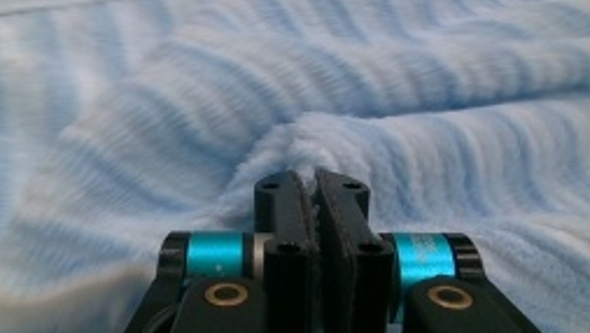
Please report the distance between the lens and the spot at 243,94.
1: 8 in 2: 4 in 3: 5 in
3
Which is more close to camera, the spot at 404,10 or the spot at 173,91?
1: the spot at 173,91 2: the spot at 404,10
1
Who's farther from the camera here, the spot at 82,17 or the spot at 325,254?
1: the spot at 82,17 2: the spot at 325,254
1
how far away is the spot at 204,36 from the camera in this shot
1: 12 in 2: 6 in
2
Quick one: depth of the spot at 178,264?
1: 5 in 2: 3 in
2
